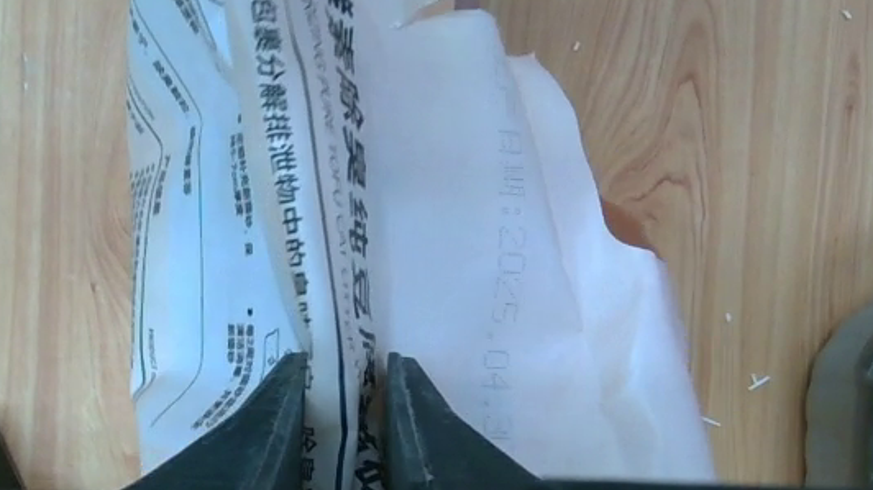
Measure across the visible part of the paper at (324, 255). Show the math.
True size ≈ 13.9 cm
Edges: (133, 380), (565, 100)
Size in the image = √((565 - 133)² + (380 - 100)²) = 515 px
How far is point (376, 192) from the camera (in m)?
0.151
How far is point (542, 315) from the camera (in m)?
0.165
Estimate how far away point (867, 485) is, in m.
0.228
